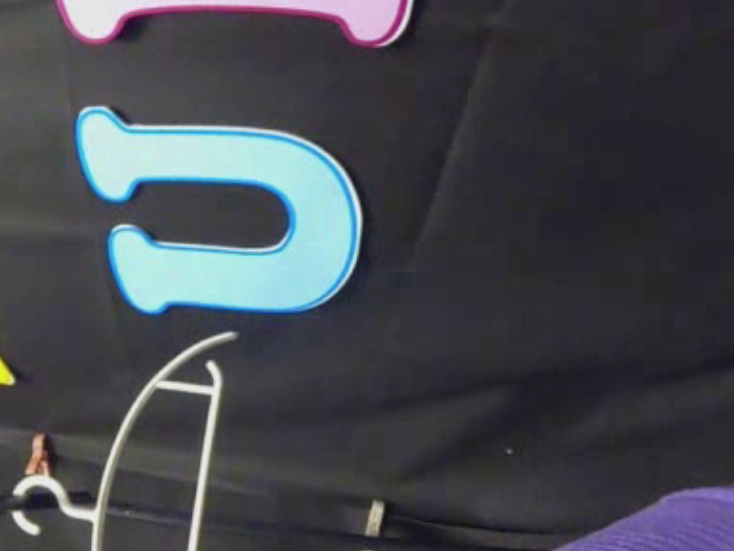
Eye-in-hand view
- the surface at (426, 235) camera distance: 61.7 cm
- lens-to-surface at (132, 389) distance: 83.8 cm
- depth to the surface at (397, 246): 63.0 cm
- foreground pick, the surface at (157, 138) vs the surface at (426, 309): The surface at (157, 138)
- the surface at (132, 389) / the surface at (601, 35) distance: 78.6 cm
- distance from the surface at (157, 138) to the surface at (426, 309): 36.1 cm
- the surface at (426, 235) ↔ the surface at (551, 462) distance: 56.0 cm
